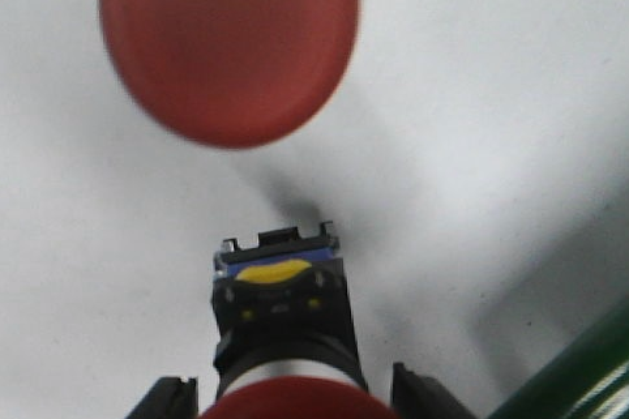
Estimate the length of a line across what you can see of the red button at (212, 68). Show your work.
Real span ≈ 3.6 cm
Edges: (116, 68), (345, 68)
Span in the image = 345 − 116 = 229 px
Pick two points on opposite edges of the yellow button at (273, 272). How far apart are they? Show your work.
Real span ≈ 1.5 cm
Edges: (236, 279), (310, 266)
Span in the image = √((310 − 236)² + (279 − 266)²) = 75 px
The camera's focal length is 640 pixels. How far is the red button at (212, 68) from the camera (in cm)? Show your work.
Depth = focal length × real span ÷ span in the image = 640 × 3.6 ÷ 229 = 10.1 cm
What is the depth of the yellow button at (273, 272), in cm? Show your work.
Depth = focal length × real span ÷ span in the image = 640 × 1.5 ÷ 75 = 12.8 cm
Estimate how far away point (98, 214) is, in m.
0.180
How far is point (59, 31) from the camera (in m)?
0.163
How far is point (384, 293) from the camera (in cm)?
19.9
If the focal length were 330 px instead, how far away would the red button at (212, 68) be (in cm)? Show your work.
Depth = focal length × real span ÷ span in the image = 330 × 3.6 ÷ 229 = 5.2 cm
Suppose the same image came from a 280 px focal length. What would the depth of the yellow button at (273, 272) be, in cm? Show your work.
Depth = focal length × real span ÷ span in the image = 280 × 1.5 ÷ 75 = 5.6 cm
